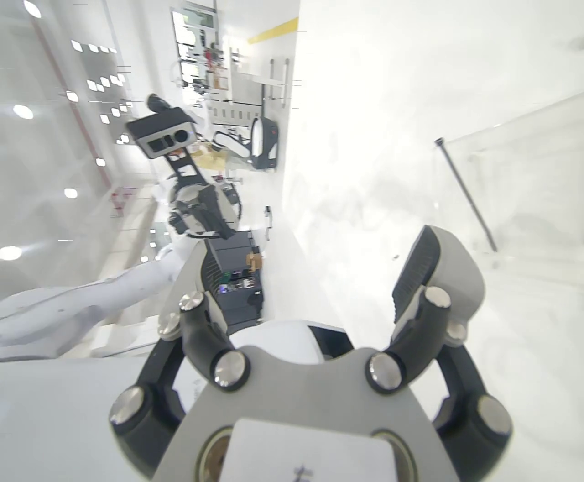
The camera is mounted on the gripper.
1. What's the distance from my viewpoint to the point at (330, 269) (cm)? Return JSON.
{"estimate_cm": 40.8}
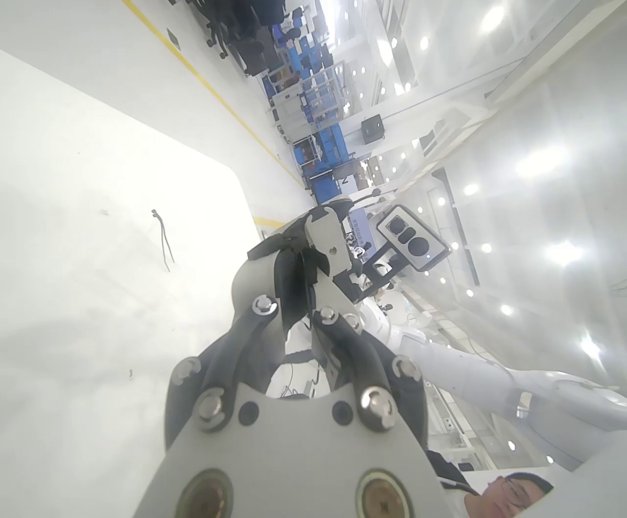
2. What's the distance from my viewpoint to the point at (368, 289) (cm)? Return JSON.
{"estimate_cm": 25.0}
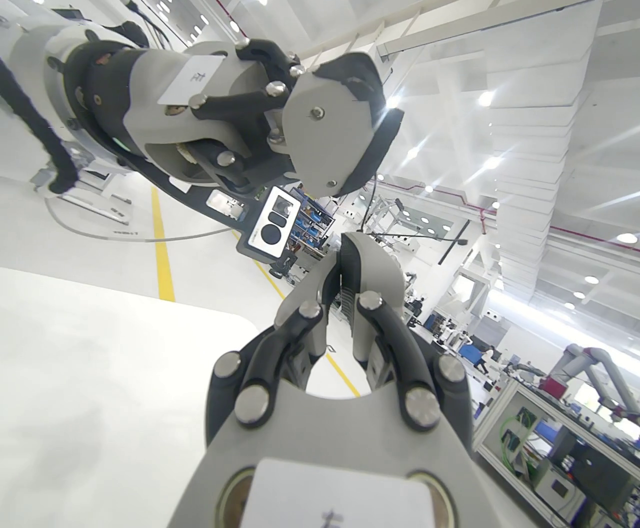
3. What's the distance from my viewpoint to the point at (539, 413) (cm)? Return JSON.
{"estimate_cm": 219.2}
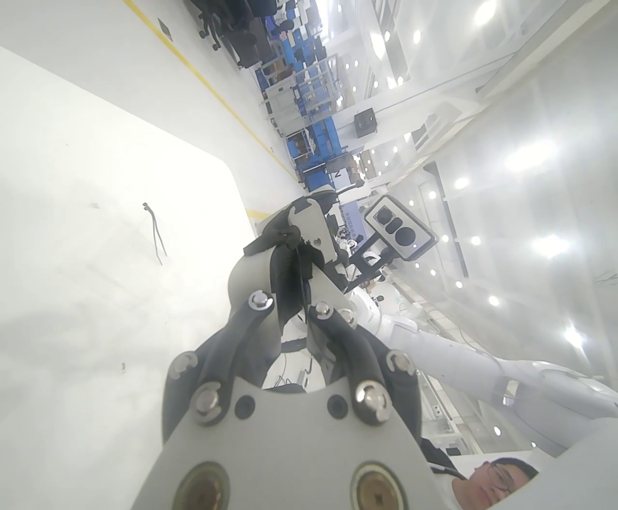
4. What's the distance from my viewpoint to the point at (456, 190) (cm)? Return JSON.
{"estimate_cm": 507.1}
